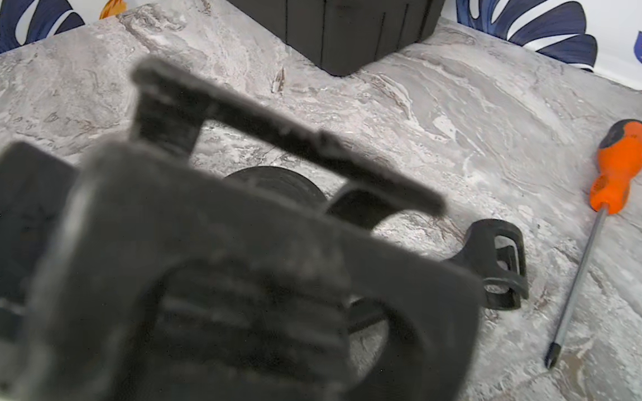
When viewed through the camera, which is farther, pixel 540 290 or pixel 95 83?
pixel 95 83

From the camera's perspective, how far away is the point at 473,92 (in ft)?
1.431

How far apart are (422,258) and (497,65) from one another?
501 millimetres

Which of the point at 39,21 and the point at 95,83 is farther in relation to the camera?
the point at 39,21

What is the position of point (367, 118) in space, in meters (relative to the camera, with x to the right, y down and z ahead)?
(0.046, -0.081, 0.390)

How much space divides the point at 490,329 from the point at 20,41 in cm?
66.2

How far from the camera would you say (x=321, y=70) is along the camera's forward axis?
0.440 metres

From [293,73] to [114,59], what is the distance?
0.708 ft

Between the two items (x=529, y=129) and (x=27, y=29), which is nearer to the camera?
(x=529, y=129)

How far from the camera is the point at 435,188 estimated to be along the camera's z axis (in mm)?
338

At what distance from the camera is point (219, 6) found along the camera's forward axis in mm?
518

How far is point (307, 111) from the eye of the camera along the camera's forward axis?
38.9 centimetres

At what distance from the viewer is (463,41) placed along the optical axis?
50.9cm

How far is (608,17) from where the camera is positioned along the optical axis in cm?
48.3

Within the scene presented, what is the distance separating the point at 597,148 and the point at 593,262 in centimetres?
11.8

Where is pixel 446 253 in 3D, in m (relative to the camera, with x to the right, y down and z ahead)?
(0.092, 0.035, 0.299)

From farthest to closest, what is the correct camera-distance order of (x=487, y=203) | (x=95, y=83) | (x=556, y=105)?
(x=556, y=105) → (x=95, y=83) → (x=487, y=203)

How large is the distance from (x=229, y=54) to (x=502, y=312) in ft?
1.223

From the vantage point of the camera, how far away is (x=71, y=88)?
1.225ft

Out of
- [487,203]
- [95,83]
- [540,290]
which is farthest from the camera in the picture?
[95,83]

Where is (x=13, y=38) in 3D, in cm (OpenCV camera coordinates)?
(-44.6, -21.8, 47.9)

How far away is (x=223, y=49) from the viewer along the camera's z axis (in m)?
0.447

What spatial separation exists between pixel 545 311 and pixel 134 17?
554 mm
